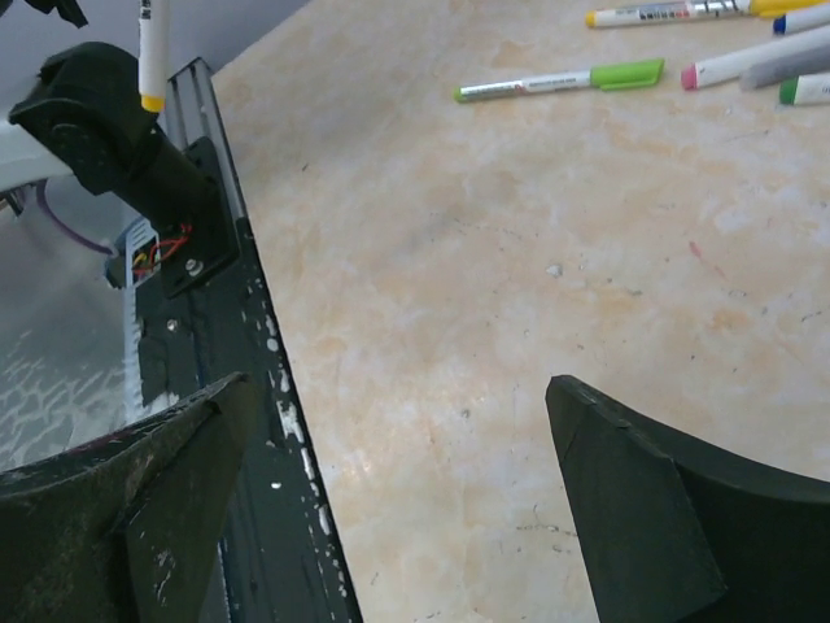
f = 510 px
Along the approach direction, how far must the gripper still advance to reach the green cap seen at (627, 74)?
[A] 44.0 cm
[B] 22.9 cm
B
how much do we shift the wrist sideways to center the fingers on the green cap seen at (627, 74)
[A] left 13.4 cm
[B] right 13.4 cm
B
My fingers vs the blue cap seen at (780, 25): how far apart, left to right?
[A] right 20.8 cm
[B] left 20.8 cm
A
Q: how far are the fingertips from the pink cap seen at (690, 74)?
[A] 3.5 cm
[B] 6.8 cm
[C] 26.4 cm
[D] 13.4 cm
C
What's the along-axis gap between the gripper tips and the blue cap seen at (780, 25)?
[A] 43.4 cm
[B] 22.2 cm
B
